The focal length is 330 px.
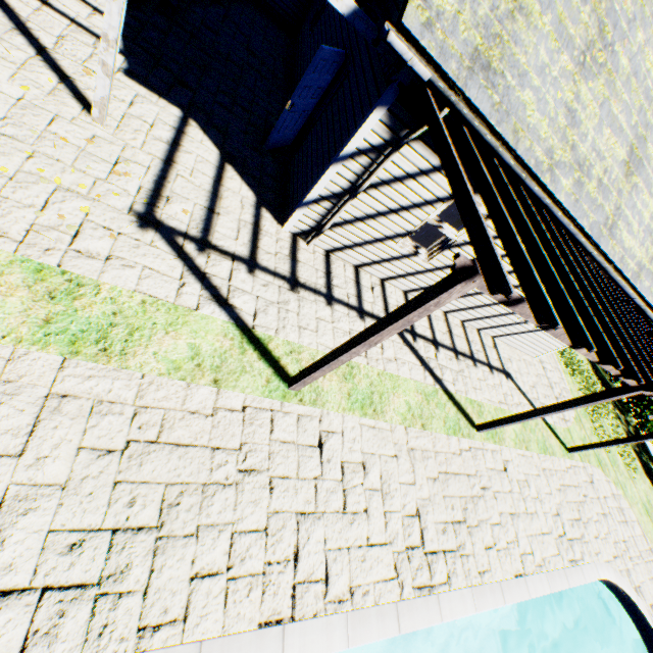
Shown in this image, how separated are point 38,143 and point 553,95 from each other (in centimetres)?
729

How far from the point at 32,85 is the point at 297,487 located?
644 centimetres

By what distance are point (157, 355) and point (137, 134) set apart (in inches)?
149

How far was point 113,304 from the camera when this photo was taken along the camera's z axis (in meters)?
3.79

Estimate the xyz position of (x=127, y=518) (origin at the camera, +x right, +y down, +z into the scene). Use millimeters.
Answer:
(-1838, 1772, 3008)

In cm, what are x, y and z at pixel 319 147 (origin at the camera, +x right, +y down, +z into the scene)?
(-12, -327, 596)

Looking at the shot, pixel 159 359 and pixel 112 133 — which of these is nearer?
pixel 159 359

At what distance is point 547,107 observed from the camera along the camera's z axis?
197 inches

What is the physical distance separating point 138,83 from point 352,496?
7.65 m

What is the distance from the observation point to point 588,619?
29.3 feet

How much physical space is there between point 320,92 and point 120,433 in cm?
733

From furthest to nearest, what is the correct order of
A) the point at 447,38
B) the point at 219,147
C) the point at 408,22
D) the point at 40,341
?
the point at 219,147, the point at 447,38, the point at 408,22, the point at 40,341

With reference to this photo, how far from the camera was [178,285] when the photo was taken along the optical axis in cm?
440

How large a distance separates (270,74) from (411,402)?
30.9 feet

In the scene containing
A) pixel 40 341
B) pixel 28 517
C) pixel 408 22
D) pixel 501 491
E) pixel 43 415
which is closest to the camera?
pixel 28 517

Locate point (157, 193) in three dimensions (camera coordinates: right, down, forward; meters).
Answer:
(-2.53, -1.99, 4.88)

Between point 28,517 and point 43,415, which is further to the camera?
point 43,415

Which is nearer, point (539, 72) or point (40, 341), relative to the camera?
point (40, 341)

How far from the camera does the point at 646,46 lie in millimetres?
6012

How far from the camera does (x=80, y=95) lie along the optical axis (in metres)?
4.84

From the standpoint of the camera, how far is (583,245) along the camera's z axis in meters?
6.31

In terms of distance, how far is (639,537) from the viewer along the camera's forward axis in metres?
10.0

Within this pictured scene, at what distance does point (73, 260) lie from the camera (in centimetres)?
374
